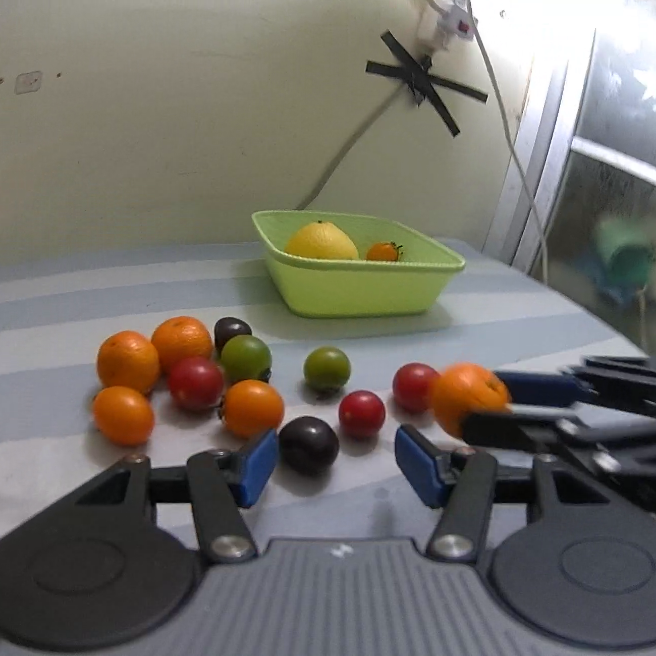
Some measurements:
Q: What distance is the green basket at <357, 293> from the camera at in mm? Leave out the unit.
A: 287
Q: Do you know how wide the dark plum at <308, 444> is in mm? Leave out the unit.
A: 29
Q: In the actual world, the green tomato at <327, 369> is how far from the striped cloth at <30, 313> in mm? Leave out the unit.
A: 260
Q: Quick one: is the green tomato at <327, 369> under 46 millimeters wide? Write 1 for yes and 0 for no.
A: 1
Q: How far is it from the lemon at <322, 242> over to the green basket at <357, 293> in mm? Leave out the unit.
A: 53
Q: Of the dark plum at <308, 444> and the lemon at <322, 242>, which sits deeper in the scene?
A: lemon
